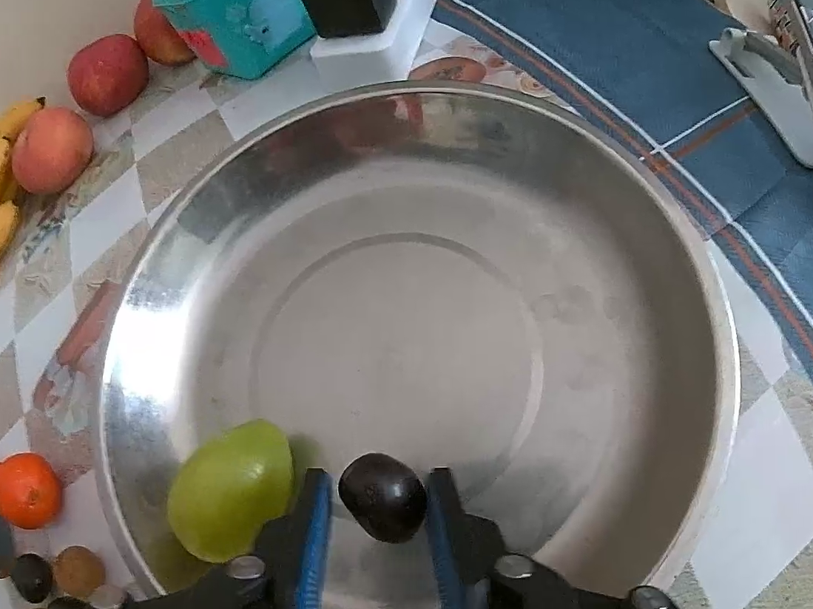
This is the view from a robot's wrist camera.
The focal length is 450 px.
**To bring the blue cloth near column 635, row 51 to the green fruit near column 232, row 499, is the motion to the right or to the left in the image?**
Left.

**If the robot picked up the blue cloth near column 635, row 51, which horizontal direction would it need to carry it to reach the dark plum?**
Left.

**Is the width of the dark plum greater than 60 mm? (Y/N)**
N.

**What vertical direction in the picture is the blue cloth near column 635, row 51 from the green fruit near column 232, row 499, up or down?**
Up.

